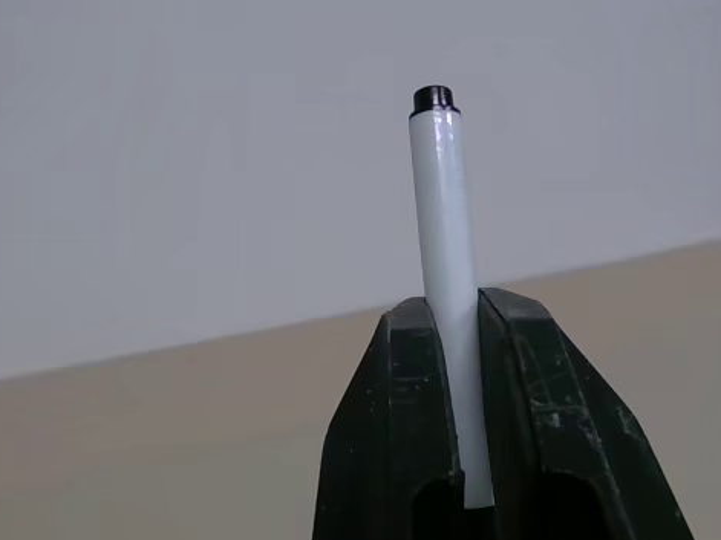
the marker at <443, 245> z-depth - 3.7 inches
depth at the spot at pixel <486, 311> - 3.4 inches
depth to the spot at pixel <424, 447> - 2.4 inches
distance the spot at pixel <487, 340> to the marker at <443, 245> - 0.7 inches
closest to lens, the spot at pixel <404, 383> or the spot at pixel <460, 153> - The spot at pixel <404, 383>
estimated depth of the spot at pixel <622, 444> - 2.4 inches
